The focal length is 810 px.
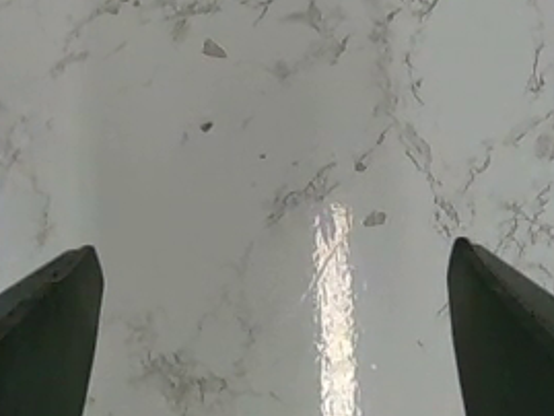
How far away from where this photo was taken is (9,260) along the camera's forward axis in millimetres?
332

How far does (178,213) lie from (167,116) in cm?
4.2

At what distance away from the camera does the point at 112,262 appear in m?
0.34

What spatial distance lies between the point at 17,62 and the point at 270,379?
0.17 m

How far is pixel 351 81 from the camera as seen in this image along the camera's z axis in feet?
1.19

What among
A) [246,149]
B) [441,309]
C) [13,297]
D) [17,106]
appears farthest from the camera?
[441,309]

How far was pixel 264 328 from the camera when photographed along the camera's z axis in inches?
14.06

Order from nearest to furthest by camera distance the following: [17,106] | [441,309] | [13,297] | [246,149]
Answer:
1. [13,297]
2. [17,106]
3. [246,149]
4. [441,309]

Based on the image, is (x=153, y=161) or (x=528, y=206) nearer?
(x=153, y=161)

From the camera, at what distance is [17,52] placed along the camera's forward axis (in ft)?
1.08

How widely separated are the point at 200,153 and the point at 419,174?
0.10 meters

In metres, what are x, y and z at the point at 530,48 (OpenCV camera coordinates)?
(0.121, -0.076, 0.382)

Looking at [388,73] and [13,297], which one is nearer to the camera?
[13,297]

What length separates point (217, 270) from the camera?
351mm

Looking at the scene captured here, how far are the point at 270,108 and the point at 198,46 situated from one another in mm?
41

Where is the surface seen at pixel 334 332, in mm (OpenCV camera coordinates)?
(26, 55, 364)

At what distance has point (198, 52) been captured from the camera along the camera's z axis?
0.35m

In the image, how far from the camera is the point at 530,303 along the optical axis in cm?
11.2

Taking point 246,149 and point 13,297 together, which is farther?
point 246,149

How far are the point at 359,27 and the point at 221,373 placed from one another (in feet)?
0.54

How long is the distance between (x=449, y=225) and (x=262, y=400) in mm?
116

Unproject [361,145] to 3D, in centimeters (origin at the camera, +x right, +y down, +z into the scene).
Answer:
(3.8, -2.9, 36.4)

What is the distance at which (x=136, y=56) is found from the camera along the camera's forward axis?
34.1cm
